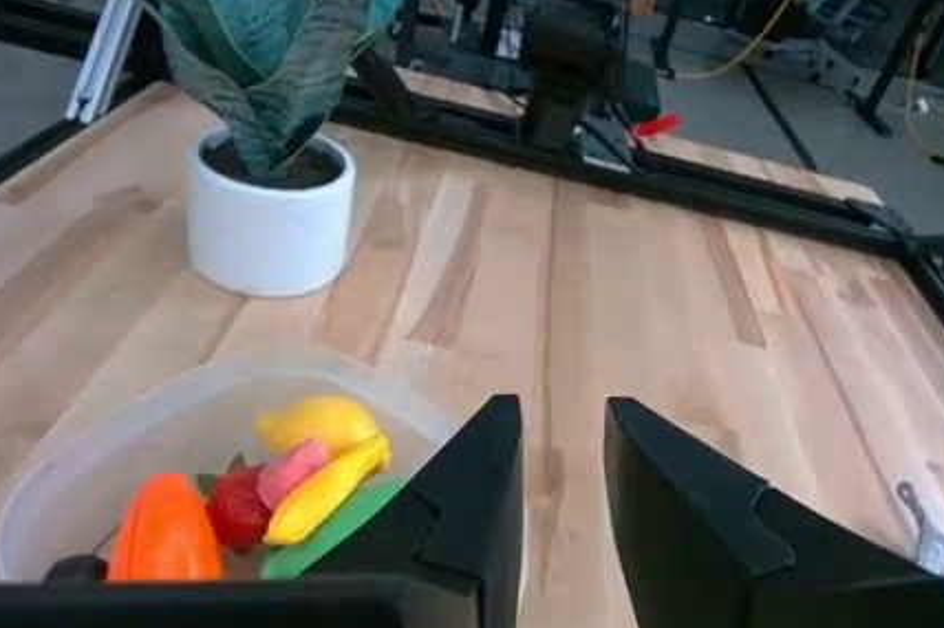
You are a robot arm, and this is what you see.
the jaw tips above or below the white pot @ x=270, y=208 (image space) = below
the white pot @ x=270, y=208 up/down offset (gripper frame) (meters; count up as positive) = -0.04
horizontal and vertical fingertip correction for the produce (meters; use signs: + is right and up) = (-0.10, -0.11)
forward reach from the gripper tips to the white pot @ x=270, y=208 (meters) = 0.30
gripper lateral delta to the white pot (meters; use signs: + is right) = -0.15
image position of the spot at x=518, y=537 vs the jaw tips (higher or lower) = lower
